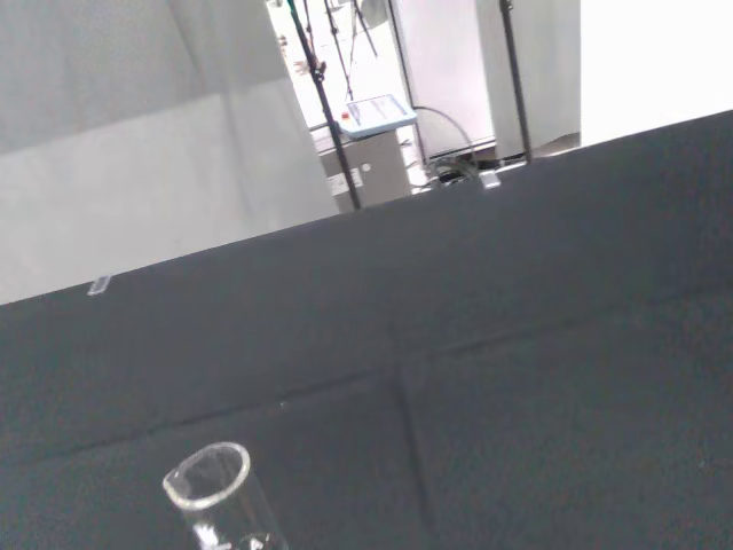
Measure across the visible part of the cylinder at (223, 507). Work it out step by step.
Real size ≈ 2.5 cm
Edges: (187, 524), (261, 491)
Size in the image = sqrt((261 - 187)^2 + (524 - 491)^2) = 81 px
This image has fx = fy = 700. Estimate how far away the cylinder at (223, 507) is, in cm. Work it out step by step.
Distance = focal length * real size / size in the image = 700 * 2.5 / 81 = 21.6 cm
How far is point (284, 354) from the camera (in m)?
0.644
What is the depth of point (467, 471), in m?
0.469
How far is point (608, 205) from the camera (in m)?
0.731
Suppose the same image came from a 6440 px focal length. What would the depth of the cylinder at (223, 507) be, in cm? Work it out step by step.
Distance = focal length * real size / size in the image = 6440 * 2.5 / 81 = 198.8 cm
